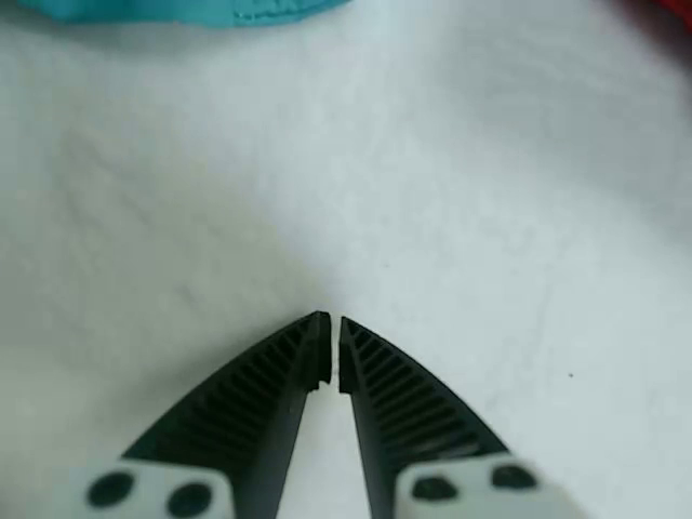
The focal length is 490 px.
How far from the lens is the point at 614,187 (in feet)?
0.46

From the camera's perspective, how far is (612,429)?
0.14 m

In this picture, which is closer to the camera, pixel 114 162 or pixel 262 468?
pixel 262 468

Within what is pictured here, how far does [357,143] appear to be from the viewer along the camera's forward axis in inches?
5.04

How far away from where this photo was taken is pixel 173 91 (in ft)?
0.40

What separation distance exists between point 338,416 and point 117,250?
7.1 centimetres

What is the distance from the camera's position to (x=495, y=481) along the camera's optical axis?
0.241 ft

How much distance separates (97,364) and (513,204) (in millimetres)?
116

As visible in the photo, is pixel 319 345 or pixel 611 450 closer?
pixel 319 345

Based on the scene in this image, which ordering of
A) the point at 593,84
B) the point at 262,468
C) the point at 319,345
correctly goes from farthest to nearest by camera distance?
1. the point at 593,84
2. the point at 319,345
3. the point at 262,468

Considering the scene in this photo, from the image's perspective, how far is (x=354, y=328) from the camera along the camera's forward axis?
0.12 meters

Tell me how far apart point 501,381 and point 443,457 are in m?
0.06

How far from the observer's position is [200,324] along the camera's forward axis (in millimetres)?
124

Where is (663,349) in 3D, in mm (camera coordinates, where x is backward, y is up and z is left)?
(-145, -27, -91)

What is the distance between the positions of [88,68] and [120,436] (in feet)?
0.30

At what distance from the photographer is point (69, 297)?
119 millimetres

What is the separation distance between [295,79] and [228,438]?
0.09 metres

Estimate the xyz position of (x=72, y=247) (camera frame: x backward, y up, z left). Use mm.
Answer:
(-119, 3, 69)

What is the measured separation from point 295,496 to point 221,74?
11.1 centimetres

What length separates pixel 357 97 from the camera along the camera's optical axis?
128 millimetres

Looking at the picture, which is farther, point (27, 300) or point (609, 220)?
point (609, 220)

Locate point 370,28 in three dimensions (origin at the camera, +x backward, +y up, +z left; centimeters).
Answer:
(-12.7, 6.0, -0.4)

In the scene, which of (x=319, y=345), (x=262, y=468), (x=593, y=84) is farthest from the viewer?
(x=593, y=84)
